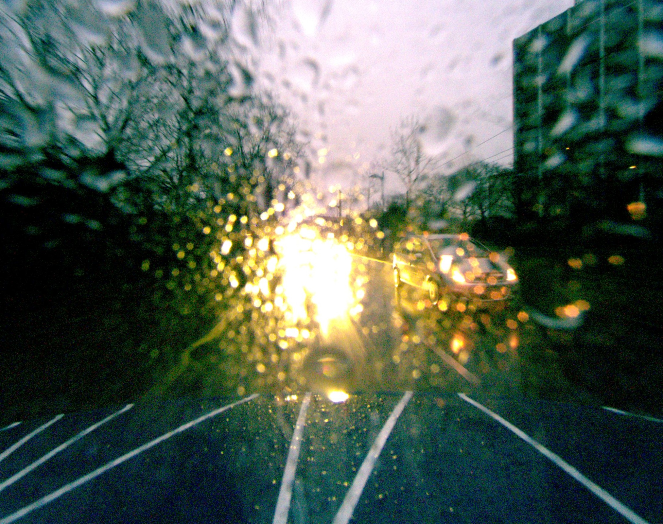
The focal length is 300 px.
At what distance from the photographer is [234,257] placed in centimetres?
1451

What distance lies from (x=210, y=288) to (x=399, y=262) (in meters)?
5.53

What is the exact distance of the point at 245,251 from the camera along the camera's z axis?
20.1 metres

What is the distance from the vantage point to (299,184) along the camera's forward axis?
43566 mm

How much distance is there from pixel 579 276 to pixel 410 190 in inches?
338

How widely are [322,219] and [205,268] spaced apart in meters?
56.7

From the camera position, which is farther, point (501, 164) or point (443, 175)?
point (443, 175)

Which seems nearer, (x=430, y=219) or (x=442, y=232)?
(x=442, y=232)

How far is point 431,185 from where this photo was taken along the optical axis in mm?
37564

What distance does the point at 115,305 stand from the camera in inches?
212

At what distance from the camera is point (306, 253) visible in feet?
49.2

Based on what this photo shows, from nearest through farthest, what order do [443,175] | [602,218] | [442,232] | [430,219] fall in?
[602,218] → [443,175] → [442,232] → [430,219]

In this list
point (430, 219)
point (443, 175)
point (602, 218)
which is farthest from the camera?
point (430, 219)

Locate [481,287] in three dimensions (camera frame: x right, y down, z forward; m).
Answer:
(3.30, 0.53, 6.91)

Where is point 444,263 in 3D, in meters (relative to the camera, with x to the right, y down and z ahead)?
(2.61, 0.01, 7.16)

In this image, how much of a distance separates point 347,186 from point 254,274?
26.7 m

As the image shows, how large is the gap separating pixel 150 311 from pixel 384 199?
18711 mm

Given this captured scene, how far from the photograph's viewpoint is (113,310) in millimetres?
5132

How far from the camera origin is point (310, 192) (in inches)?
1528

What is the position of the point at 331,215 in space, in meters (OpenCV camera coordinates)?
(-0.13, -9.04, 56.95)

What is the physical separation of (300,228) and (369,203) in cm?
1346

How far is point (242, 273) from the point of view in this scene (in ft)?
40.7

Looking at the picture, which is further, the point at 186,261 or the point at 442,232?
the point at 442,232
